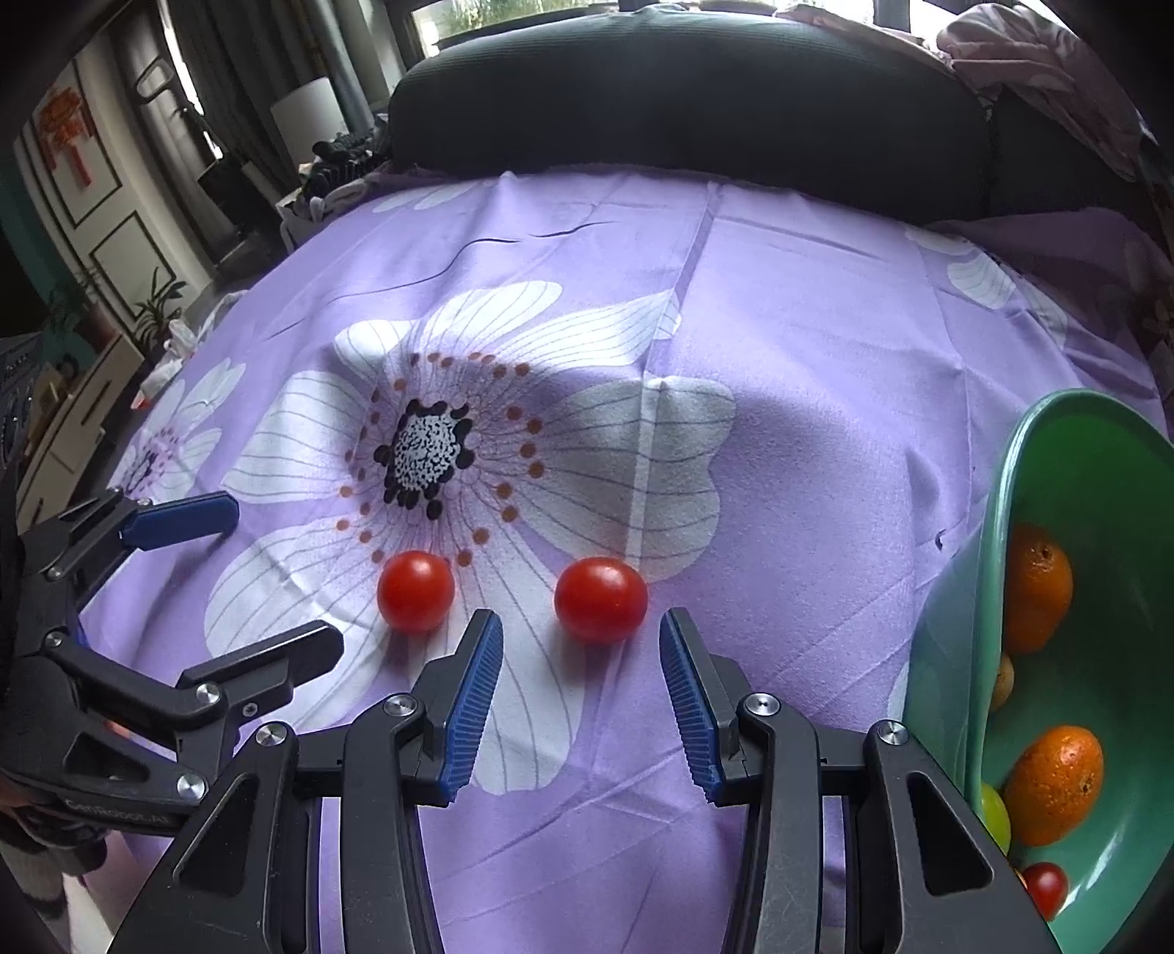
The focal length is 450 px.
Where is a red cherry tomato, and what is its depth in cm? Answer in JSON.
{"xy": [600, 600], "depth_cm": 13.0}
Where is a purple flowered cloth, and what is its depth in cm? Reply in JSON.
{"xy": [808, 368], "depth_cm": 16.7}
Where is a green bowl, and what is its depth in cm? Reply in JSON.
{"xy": [947, 683], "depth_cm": 7.1}
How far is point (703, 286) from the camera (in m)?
0.22
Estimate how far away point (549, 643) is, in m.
0.14
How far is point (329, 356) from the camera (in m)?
0.21
